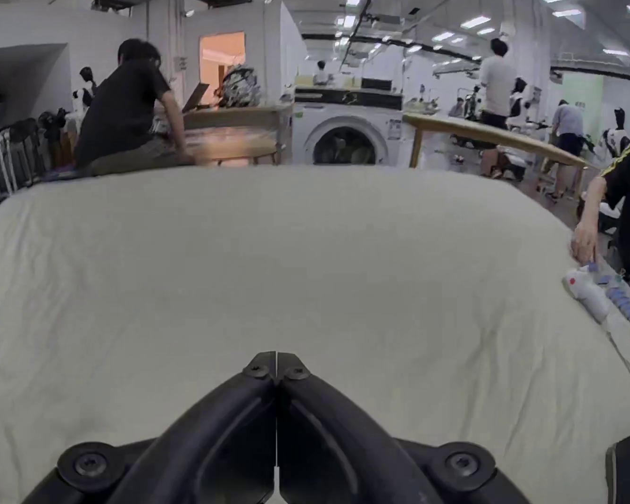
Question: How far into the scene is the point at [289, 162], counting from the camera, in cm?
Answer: 147.0 cm

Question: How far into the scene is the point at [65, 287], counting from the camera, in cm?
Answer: 29.5 cm

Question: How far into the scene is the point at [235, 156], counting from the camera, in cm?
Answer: 154.4 cm

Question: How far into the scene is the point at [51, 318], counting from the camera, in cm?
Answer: 24.3 cm

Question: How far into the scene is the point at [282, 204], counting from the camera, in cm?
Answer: 60.0 cm

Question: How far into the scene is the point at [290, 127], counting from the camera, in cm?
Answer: 136.4 cm

